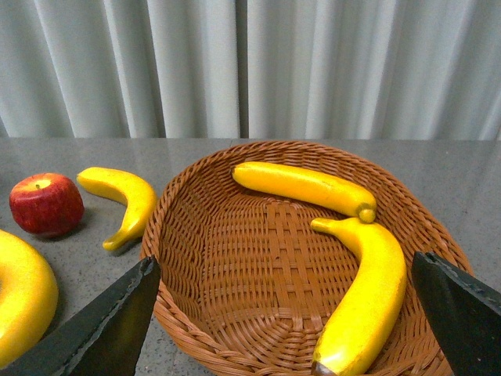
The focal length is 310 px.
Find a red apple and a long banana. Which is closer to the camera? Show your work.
Red apple: pixel (45, 203), depth: about 32.1 cm
Long banana: pixel (124, 187), depth: about 38.6 cm
Compare the depths: 32.1 < 38.6
Closer: red apple
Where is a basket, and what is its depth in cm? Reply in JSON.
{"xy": [254, 282], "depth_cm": 28.1}
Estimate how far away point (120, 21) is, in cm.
53.0
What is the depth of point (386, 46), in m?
0.546
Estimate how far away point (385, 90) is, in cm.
59.4
